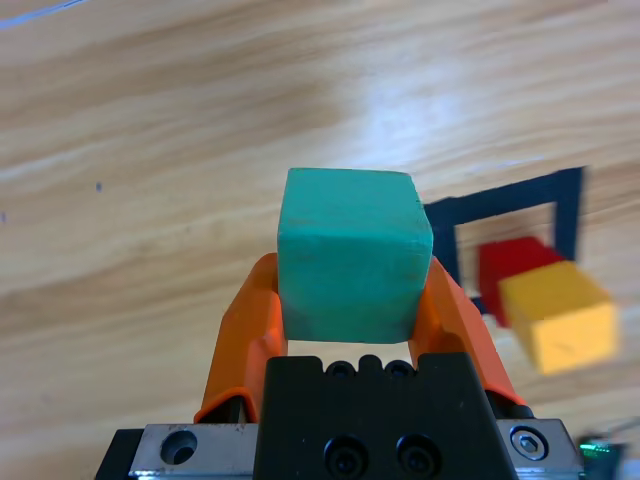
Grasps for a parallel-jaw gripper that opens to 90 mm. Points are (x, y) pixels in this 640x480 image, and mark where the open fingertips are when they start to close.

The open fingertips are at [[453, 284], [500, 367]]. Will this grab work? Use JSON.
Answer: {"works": false, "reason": "slips"}

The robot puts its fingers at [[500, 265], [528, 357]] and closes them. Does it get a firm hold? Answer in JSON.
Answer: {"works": true}

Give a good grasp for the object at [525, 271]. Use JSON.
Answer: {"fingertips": [[465, 307], [623, 267]]}

